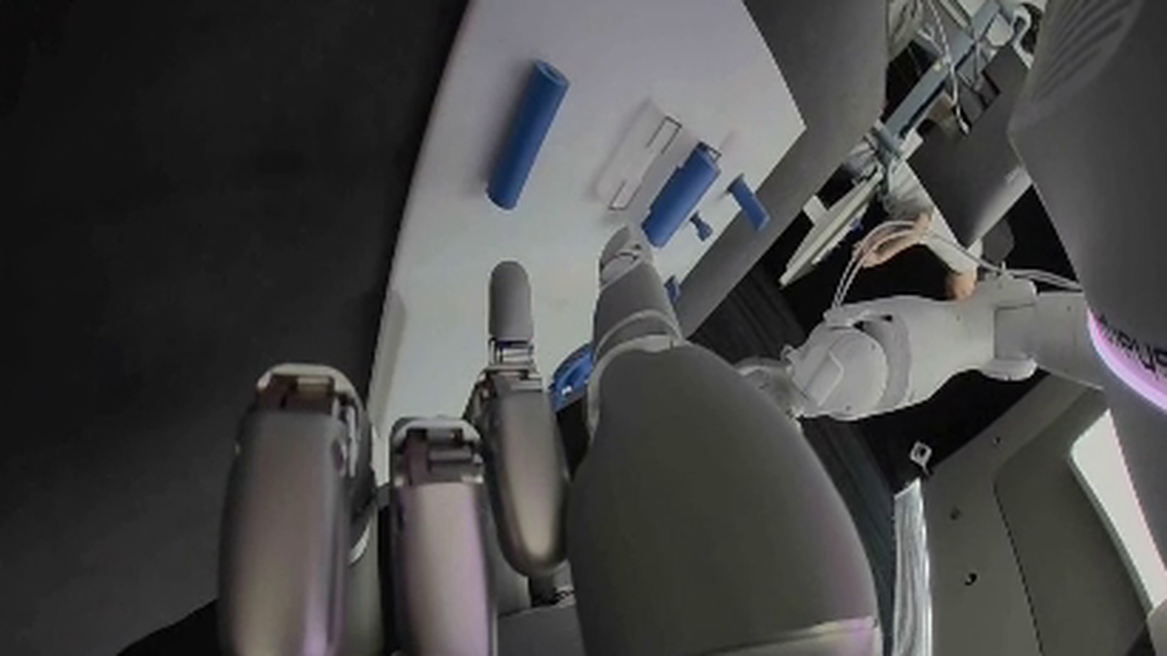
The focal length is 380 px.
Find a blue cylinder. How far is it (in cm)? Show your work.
Position in the image: (546, 89)
Edge pixels: (494, 204), (554, 69)
Size in pixels = sqrt((554 - 494)^2 + (204 - 69)^2) = 148 px
Actual size: about 5.0 cm
Distance from the camera = focal length * actual size / size in pixels = 380 * 5.0 / 148 = 12.8 cm
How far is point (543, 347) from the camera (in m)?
0.328
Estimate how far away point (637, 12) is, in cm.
12.9
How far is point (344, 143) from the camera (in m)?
0.103
